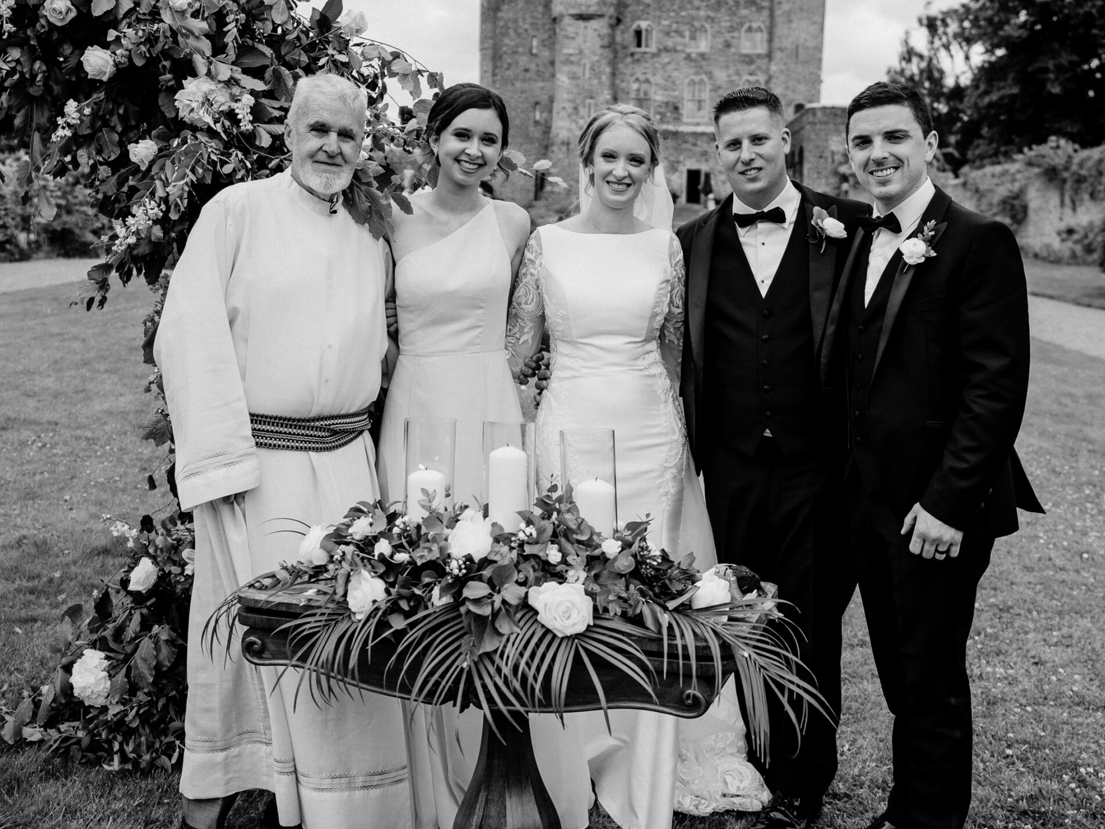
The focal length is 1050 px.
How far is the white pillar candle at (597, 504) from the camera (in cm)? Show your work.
Edges: (600, 479), (601, 536)
True size ≈ 13.3 cm
Size in the image = sqrt((601 - 600)^2 + (536 - 479)^2) = 57 px
Depth = focal length * true size / size in the image = 1050 * 13.3 / 57 = 245.0 cm
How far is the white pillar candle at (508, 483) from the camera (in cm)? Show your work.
Edges: (507, 445), (508, 531)
True size ≈ 20.5 cm
Size in the image = sqrt((508 - 507)^2 + (531 - 445)^2) = 86 px
Depth = focal length * true size / size in the image = 1050 * 20.5 / 86 = 250.3 cm
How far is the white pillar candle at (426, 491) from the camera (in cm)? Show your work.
Edges: (420, 466), (420, 516)
True size ≈ 11.9 cm
Size in the image = 516 - 466 = 50 px
Depth = focal length * true size / size in the image = 1050 * 11.9 / 50 = 249.9 cm
